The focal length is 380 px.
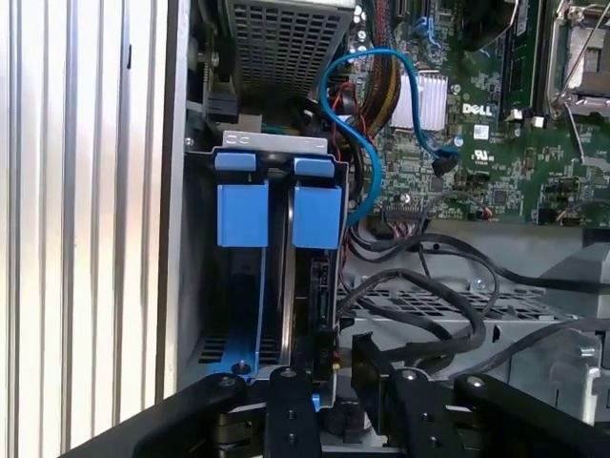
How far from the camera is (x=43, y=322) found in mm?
288

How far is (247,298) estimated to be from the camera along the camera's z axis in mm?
306

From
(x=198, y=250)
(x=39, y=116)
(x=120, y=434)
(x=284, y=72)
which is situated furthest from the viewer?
(x=39, y=116)

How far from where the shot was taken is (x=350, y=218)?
0.717ft

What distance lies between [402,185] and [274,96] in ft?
0.406

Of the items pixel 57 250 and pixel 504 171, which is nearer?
pixel 57 250

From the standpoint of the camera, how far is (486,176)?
31.0cm

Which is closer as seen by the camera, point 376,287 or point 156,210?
point 156,210

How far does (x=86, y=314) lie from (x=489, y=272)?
13.31 inches

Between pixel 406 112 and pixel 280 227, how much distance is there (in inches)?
7.15

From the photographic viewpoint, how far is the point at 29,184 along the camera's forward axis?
0.283 m

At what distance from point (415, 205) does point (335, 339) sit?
177mm

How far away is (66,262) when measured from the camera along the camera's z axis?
0.949ft

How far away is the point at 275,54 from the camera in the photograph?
0.652 ft

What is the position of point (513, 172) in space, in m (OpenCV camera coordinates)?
(0.180, -0.053, 0.323)

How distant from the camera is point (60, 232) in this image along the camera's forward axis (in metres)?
0.288

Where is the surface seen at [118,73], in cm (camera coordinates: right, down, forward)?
(-14.3, -12.4, 28.9)

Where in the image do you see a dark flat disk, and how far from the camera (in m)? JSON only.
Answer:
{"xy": [319, 290], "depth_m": 0.170}
